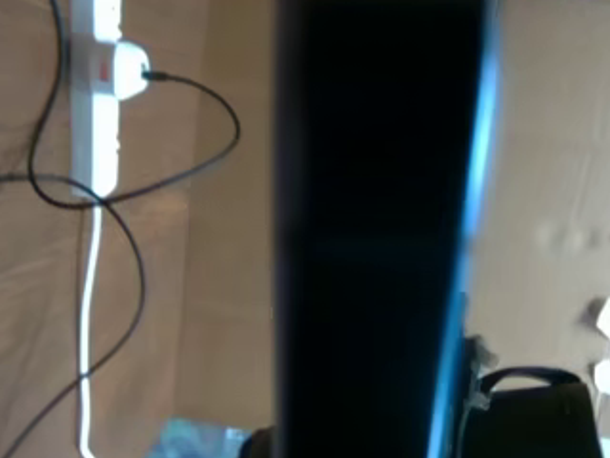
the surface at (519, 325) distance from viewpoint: 104.7 centimeters
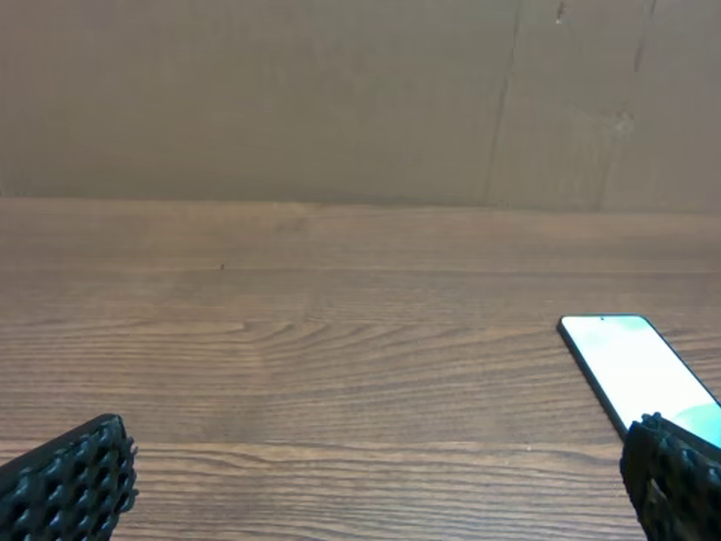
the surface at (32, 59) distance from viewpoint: 54.9 centimeters
